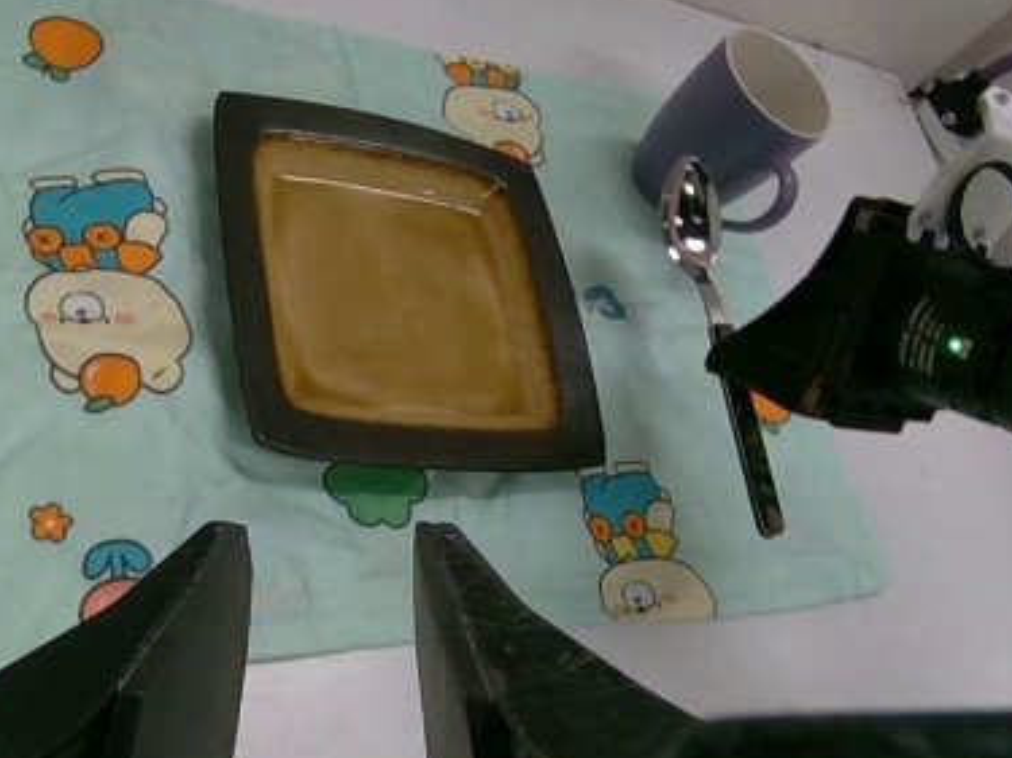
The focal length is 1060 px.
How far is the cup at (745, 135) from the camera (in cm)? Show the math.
True size ≈ 8.0 cm
Opposite edges: (671, 98), (792, 159)
Apparent size = √((792 − 671)² + (159 − 98)²) = 136 px
Depth = focal length × true size / apparent size = 1060 × 8.0 / 136 = 62.4 cm
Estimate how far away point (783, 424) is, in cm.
63.8
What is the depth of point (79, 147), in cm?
48.9
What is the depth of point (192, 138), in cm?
52.0
